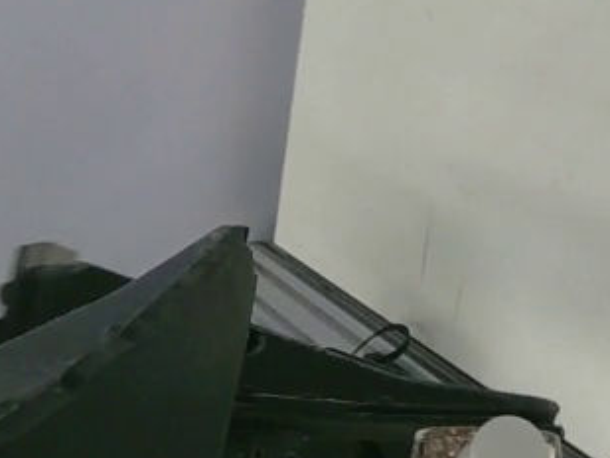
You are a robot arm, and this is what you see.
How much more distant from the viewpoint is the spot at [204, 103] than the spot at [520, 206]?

24.9 cm

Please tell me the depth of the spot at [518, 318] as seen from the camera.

50.2 cm

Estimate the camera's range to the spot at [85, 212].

73.1 cm

